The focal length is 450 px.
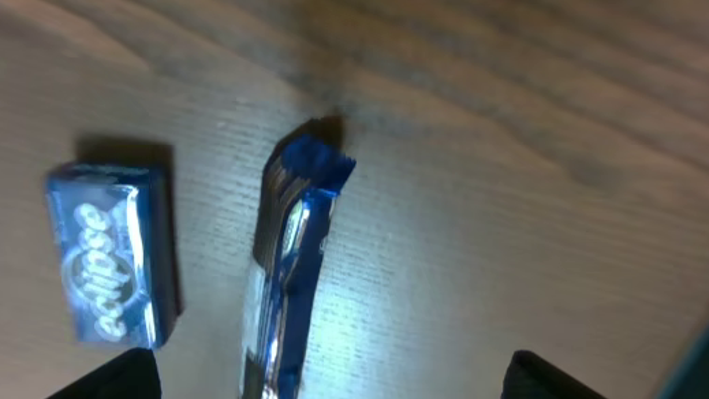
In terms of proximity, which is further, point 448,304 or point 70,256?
point 448,304

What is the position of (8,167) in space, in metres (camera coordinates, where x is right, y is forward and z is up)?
(-0.143, 0.174, 0.013)

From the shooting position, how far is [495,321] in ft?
0.664

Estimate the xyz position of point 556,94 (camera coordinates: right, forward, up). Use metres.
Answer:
(0.072, 0.165, 0.037)

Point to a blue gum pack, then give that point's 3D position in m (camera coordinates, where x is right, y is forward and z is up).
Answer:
(111, 256), at (-0.093, 0.163, -0.022)

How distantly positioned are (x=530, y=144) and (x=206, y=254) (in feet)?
0.456

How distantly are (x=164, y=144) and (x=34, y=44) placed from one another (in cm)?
5.7

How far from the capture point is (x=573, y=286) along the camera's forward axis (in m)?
0.196

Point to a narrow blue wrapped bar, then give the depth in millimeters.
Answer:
(290,298), 166 millimeters

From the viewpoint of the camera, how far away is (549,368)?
0.273ft

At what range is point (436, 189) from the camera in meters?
0.178

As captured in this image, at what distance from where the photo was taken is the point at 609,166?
0.574 feet

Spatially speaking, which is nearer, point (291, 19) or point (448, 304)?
point (291, 19)

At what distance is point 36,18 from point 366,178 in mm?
134

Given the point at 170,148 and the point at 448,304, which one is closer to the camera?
the point at 170,148

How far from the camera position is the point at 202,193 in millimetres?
179

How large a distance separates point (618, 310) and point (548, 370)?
0.145 m

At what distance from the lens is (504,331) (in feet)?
0.671

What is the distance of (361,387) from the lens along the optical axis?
21.8 cm
